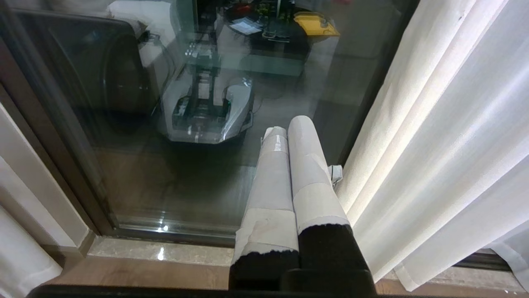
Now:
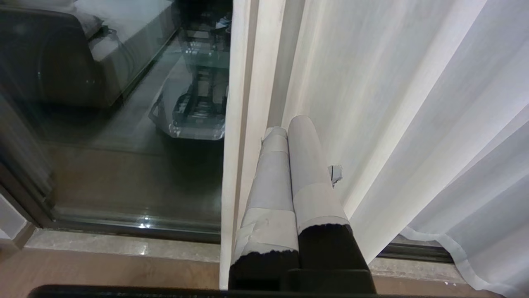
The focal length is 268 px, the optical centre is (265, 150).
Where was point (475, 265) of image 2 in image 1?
out of view
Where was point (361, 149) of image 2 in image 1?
[469, 162]
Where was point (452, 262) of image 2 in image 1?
[509, 270]
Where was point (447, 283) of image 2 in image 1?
[507, 291]
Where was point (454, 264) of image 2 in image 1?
[512, 272]
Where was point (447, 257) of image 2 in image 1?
[503, 265]
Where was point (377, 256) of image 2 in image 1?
[430, 264]
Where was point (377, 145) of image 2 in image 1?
[495, 159]
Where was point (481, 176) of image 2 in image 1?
out of view
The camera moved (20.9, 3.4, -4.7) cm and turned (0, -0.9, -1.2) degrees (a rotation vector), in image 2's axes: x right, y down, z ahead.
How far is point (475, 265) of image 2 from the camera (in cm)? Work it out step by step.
Match in image 1: out of view, so can't triangulate
Estimated depth ≈ 100.6 cm
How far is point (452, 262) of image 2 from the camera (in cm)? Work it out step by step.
Match in image 1: (509, 270)
Lens distortion: small
Corrected for the turn = (509, 270) rotated by (0, 0.9, 1.2) degrees = (514, 277)
Shift in x = 514 − 452 = 62 px
Pixels from centre = 514 − 265 = 249 px
Depth = (focal length × move right − pixels from centre × move ahead) ÷ shift = (268 × 20.9 − 249 × (-4.7)) ÷ 62 = (5601.2 − (-1170.3)) ÷ 62 = 6771.5 ÷ 62 = 109.2 cm
